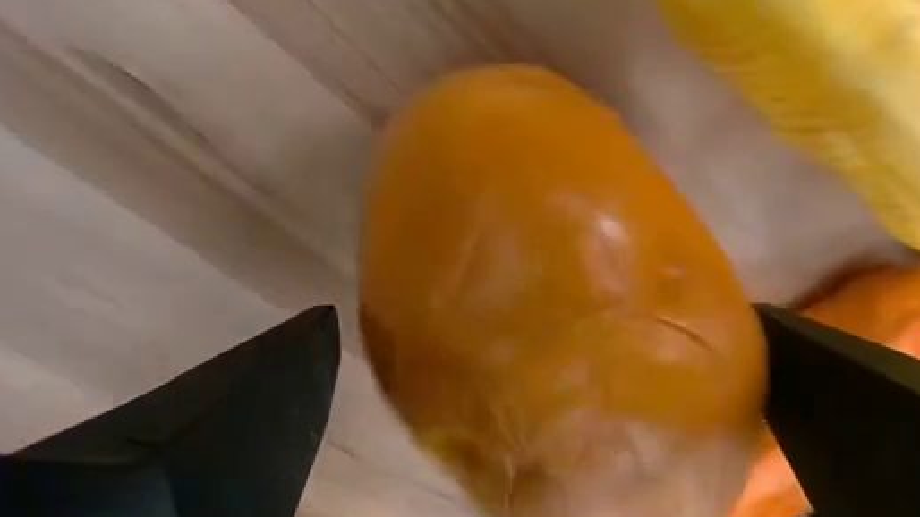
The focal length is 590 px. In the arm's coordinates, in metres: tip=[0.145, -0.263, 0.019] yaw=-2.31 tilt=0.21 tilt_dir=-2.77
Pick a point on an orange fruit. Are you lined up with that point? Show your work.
Orange fruit: pixel (559, 310)
Where the gripper would land: (553, 330)
Offset right in the image: about -0.005 m
Offset up in the image: about 0.019 m
Image right, in the arm's axes = (cos(yaw), sin(yaw)) = (cos(-2.31), sin(-2.31)) = (-0.674, -0.739)
Image up, in the arm's axes = (-sin(yaw), cos(yaw)) = (0.739, -0.674)
Move = offset right * image right + offset up * image up = -0.005 * (-0.674, -0.739) + 0.019 * (0.739, -0.674) = (0.017, -0.009) m
New position = tip + move = (0.145, -0.263) + (0.017, -0.009) = (0.162, -0.272) m
Distance to move = sqrt(0.017^2 + (-0.009)^2) = 0.019 m
Lined up (within 0.02 m)? 0.019 < 0.02, so yes
